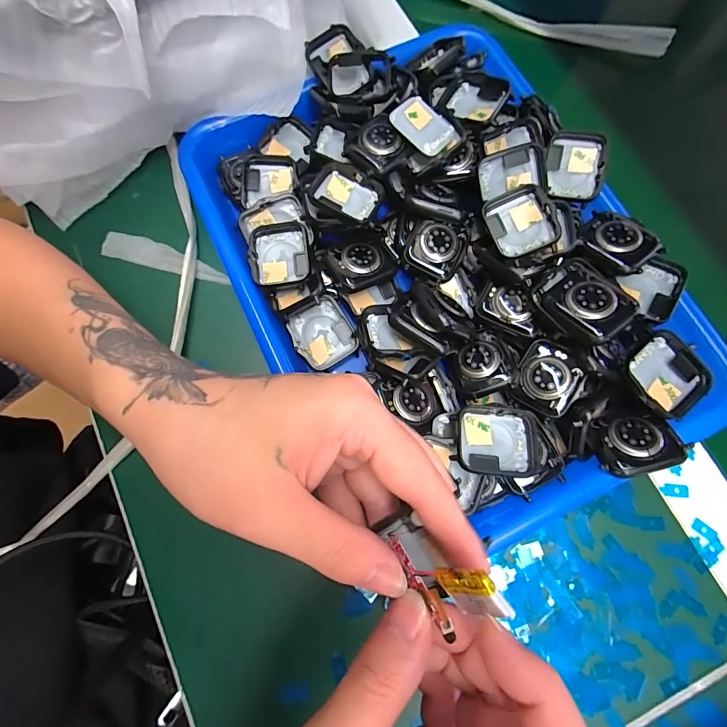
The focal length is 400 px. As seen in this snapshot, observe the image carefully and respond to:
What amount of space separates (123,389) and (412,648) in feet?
0.463

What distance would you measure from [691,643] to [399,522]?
19.9 centimetres

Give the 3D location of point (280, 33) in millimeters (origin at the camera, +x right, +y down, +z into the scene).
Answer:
(-55, -219, 263)

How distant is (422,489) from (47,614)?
286 mm

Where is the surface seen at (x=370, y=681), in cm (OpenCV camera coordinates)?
(0.2, 10.5, 13.0)

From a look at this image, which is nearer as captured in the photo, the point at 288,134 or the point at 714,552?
the point at 714,552

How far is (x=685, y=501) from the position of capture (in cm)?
24.1

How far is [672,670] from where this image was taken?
0.723 feet

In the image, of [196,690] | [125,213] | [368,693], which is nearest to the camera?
[368,693]

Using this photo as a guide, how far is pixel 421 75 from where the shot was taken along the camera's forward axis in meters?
0.270

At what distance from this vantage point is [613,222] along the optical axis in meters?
0.242

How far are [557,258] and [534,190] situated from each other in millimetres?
45

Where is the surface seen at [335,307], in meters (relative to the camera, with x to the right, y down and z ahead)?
(-0.018, -0.037, 0.263)

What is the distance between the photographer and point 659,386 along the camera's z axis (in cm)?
22.8

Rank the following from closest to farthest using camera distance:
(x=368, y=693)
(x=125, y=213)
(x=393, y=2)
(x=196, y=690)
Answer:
(x=368, y=693)
(x=196, y=690)
(x=125, y=213)
(x=393, y=2)

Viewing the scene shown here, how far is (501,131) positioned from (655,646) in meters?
0.321

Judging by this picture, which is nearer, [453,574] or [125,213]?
[453,574]

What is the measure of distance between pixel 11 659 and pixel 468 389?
31.7 centimetres

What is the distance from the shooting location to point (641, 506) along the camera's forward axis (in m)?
0.242

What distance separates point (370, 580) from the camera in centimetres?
14.4

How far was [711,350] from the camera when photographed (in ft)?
0.772

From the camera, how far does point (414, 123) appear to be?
0.261m

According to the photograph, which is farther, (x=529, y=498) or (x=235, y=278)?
(x=235, y=278)
